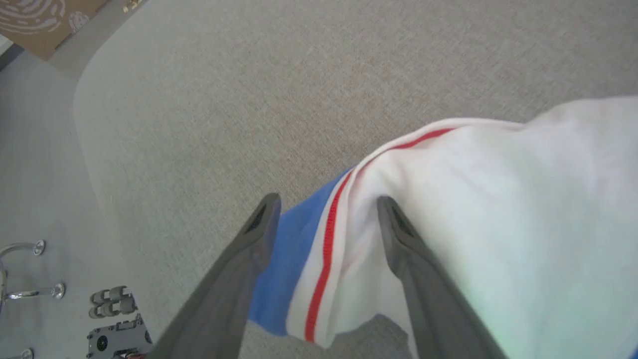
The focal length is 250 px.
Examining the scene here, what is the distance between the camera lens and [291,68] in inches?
7.36

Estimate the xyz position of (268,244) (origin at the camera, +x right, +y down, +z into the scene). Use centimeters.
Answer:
(-1.8, 2.3, 8.5)

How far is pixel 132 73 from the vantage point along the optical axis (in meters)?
0.258

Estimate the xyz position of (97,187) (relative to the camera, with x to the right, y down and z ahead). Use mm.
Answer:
(-218, 10, 235)

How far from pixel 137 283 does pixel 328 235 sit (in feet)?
0.570

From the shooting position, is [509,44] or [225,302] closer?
[225,302]

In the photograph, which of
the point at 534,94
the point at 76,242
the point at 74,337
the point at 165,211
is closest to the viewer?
the point at 534,94

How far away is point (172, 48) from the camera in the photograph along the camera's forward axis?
0.246 meters

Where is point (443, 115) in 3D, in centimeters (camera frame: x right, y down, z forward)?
(7.3, -3.6, 14.4)

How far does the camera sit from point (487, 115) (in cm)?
13.7

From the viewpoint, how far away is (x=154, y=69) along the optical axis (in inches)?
9.67

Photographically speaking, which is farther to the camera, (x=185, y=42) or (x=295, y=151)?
(x=185, y=42)

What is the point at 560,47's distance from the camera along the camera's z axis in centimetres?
14.1

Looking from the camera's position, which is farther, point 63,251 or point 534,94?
point 63,251

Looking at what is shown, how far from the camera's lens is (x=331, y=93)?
0.556 ft

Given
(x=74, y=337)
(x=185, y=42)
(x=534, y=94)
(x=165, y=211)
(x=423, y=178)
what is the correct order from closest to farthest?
(x=423, y=178)
(x=534, y=94)
(x=165, y=211)
(x=185, y=42)
(x=74, y=337)

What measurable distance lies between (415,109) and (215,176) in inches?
5.65

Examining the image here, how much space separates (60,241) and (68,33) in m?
0.885

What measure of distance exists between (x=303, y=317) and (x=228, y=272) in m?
0.049

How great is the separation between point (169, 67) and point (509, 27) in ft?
0.924

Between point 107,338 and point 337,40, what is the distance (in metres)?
0.543

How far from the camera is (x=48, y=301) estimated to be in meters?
0.590

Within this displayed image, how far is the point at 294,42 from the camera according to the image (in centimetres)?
19.5
